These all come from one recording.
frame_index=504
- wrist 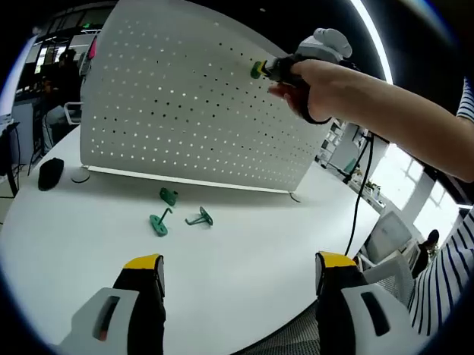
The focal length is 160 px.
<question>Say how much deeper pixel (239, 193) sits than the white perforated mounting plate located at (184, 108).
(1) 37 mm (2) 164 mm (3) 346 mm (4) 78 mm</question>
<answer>(2) 164 mm</answer>
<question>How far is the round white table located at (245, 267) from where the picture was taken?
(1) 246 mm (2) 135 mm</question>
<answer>(1) 246 mm</answer>
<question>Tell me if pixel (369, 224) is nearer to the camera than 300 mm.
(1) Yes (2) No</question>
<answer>(2) No</answer>
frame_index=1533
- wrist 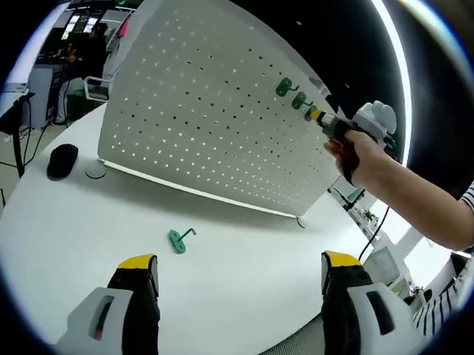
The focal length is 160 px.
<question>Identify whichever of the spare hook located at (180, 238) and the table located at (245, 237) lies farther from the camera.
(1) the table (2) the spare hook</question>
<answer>(1) the table</answer>
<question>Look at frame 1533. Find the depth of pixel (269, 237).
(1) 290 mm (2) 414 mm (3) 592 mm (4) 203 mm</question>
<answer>(2) 414 mm</answer>
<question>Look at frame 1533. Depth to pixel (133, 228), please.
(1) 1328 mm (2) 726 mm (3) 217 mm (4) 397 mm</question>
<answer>(3) 217 mm</answer>
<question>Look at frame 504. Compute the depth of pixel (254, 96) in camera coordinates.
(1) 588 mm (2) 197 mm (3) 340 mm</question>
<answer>(3) 340 mm</answer>
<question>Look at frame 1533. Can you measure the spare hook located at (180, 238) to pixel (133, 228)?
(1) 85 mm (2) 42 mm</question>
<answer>(1) 85 mm</answer>
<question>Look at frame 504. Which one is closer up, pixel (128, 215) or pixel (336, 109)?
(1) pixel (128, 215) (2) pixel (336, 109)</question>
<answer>(2) pixel (336, 109)</answer>
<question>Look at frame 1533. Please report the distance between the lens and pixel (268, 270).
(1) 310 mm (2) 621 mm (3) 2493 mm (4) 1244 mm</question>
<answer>(1) 310 mm</answer>
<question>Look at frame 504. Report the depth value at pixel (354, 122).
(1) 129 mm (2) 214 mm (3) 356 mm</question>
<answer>(1) 129 mm</answer>
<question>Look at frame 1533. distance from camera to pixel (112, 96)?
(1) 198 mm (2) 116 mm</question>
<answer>(1) 198 mm</answer>
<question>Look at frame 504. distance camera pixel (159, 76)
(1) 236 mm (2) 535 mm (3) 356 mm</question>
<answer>(1) 236 mm</answer>
